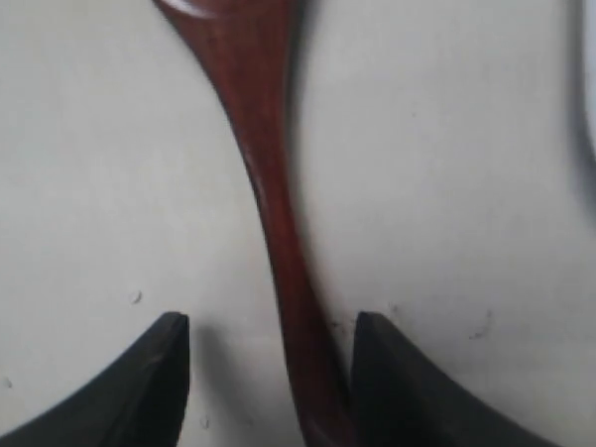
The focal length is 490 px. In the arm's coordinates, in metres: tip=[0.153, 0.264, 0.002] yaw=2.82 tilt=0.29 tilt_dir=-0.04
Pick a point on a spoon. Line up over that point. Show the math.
Spoon: pixel (237, 39)
Where the gripper would land: (278, 337)
Gap right in the picture ≈ -0.010 m
Gap up in the picture ≈ 0.071 m
Picture right, in the arm's axes = (cos(yaw), sin(yaw)) = (cos(2.82), sin(2.82)) = (-0.949, 0.316)
Picture up, in the arm's axes = (-sin(yaw), cos(yaw)) = (-0.316, -0.949)
Move = gap right × picture right + gap up × picture up = -0.010 × (-0.949, 0.316) + 0.071 × (-0.316, -0.949) = (-0.013, -0.071) m
Goal = tip + move = (0.153, 0.264) + (-0.013, -0.071) = (0.140, 0.193) m
Distance to move = √((-0.013)² + (-0.071)²) = 0.072 m
Lined up before the move (within 0.02 m)? 0.072 ≥ 0.02, so no
